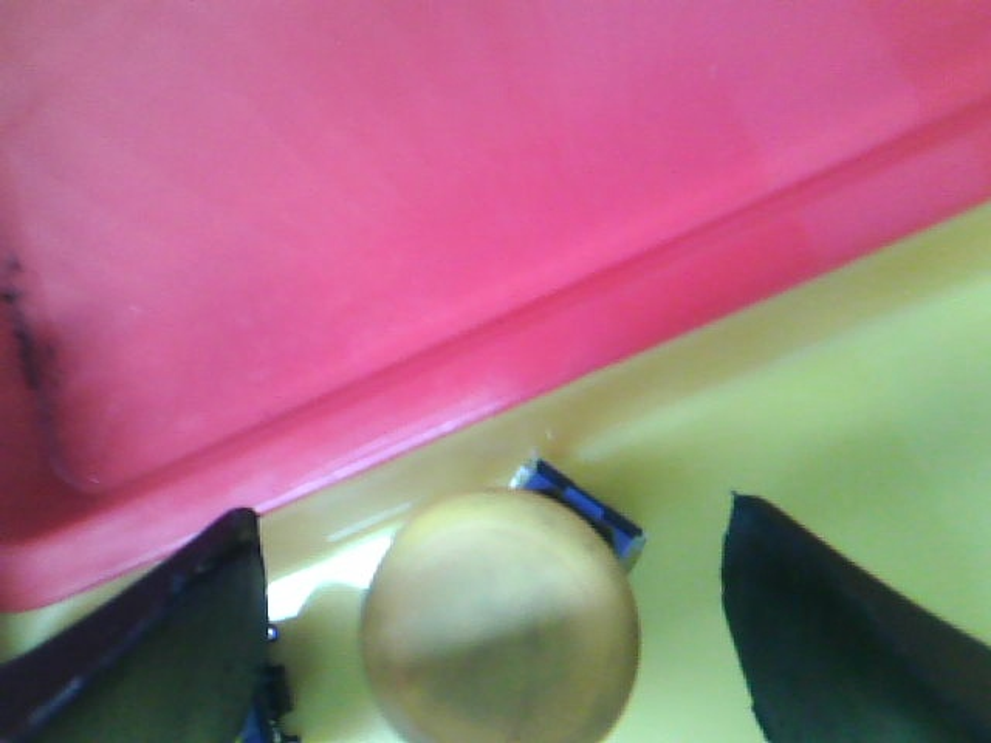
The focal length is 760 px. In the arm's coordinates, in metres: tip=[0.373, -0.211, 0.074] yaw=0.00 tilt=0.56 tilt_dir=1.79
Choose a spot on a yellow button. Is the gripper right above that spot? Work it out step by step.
Yellow button: at (500, 612)
Spot straight below the gripper: (509, 562)
Offset right in the image ≈ 0.001 m
Offset up in the image ≈ -0.005 m
Image right, in the arm's axes = (cos(yaw), sin(yaw)) = (cos(0.00), sin(0.00)) = (1.000, 0.000)
Image up, in the arm's axes = (-sin(yaw), cos(yaw)) = (0.000, 1.000)
Move = offset right × image right + offset up × image up = 0.001 × (1.000, 0.000) + (-0.005) × (0.000, 1.000) = (0.001, -0.005) m
New position = tip + move = (0.373, -0.211) + (0.001, -0.005) = (0.374, -0.216) m
Length of the move = √(0.001² + (-0.005)²) = 0.005 m
Lined up (within 0.02 m)? 0.005 < 0.02, so yes
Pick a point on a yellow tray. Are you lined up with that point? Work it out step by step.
Yellow tray: at (805, 403)
Spot straight below the gripper: (509, 562)
Offset right in the image ≈ 0.059 m
Offset up in the image ≈ 0.030 m
Image right, in the arm's axes = (cos(yaw), sin(yaw)) = (cos(0.00), sin(0.00)) = (1.000, 0.000)
Image up, in the arm's axes = (-sin(yaw), cos(yaw)) = (0.000, 1.000)
Move = offset right × image right + offset up × image up = 0.059 × (1.000, 0.000) + 0.030 × (0.000, 1.000) = (0.059, 0.030) m
New position = tip + move = (0.373, -0.211) + (0.059, 0.030) = (0.432, -0.181) m
Length of the move = √(0.059² + 0.030²) = 0.066 m
Lined up (within 0.02 m)? 0.066 ≥ 0.02, so no
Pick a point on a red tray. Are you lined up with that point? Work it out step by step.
Red tray: at (387, 200)
Spot straight below the gripper: (509, 562)
Offset right in the image ≈ -0.037 m
Offset up in the image ≈ 0.085 m
Image right, in the arm's axes = (cos(yaw), sin(yaw)) = (cos(0.00), sin(0.00)) = (1.000, 0.000)
Image up, in the arm's axes = (-sin(yaw), cos(yaw)) = (0.000, 1.000)
Move = offset right × image right + offset up × image up = -0.037 × (1.000, 0.000) + 0.085 × (0.000, 1.000) = (-0.037, 0.085) m
New position = tip + move = (0.373, -0.211) + (-0.037, 0.085) = (0.336, -0.126) m
Length of the move = √((-0.037)² + 0.085²) = 0.093 m
Lined up (within 0.02 m)? 0.093 ≥ 0.02, so no
